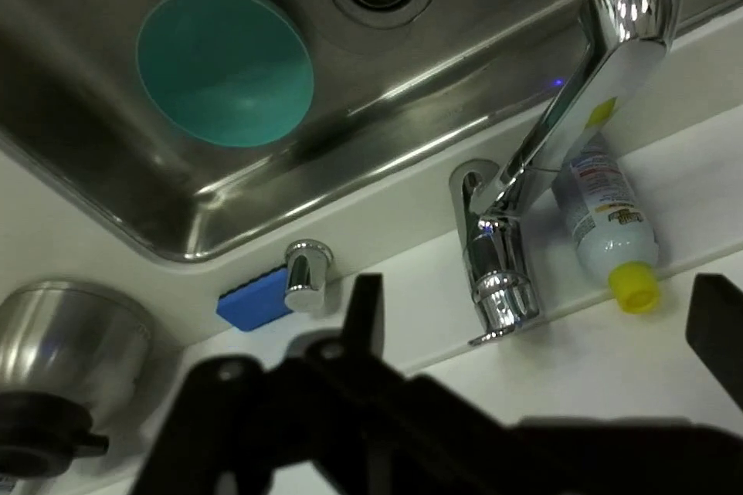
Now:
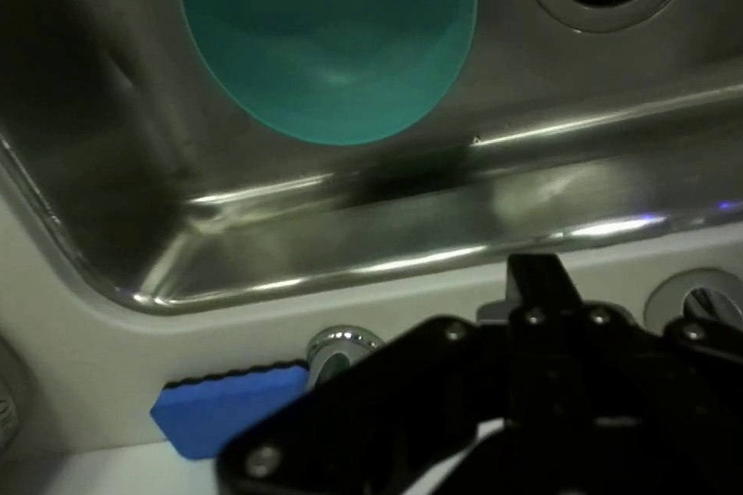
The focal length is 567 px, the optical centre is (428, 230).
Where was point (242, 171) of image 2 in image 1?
[219, 166]
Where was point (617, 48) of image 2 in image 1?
[414, 29]
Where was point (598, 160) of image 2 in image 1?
[420, 104]
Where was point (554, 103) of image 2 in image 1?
[390, 72]
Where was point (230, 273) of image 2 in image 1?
[232, 229]
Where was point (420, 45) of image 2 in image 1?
[294, 65]
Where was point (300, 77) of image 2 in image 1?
[231, 105]
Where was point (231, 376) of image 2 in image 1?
[251, 283]
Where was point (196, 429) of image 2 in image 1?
[243, 316]
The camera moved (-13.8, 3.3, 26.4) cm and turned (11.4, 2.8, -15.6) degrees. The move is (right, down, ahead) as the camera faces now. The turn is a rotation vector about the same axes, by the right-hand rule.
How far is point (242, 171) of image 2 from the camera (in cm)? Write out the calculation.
In image 1: (219, 166)
Lens distortion: small
With the camera's turn undone = (219, 166) rotated by (-11.4, -2.8, 15.6) degrees = (200, 220)
Shift in y = 220 - 171 = 49 px
Pixels from centre = 220 - 230 = -10 px
Depth = (focal length · move down - pixels from centre · move ahead) / shift = (567 · 3.3 - (-10) · 26.4) / 49 = (1871.1 - (-264)) / 49 = 2135.1 / 49 = 43.6 cm
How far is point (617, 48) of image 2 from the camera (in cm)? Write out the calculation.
In image 1: (414, 29)
Lens distortion: small
With the camera's turn undone = (414, 29) rotated by (-11.4, -2.8, 15.6) degrees = (425, 148)
Shift in x = 425 - 617 = -192 px
Pixels from centre = 425 - 428 = -3 px
Depth = (focal length · move right - pixels from centre · move ahead) / shift = (567 · (-13.8) - (-3) · 26.4) / (-192) = (-7824.6 - (-79.2)) / (-192) = -7745.4 / (-192) = 40.3 cm
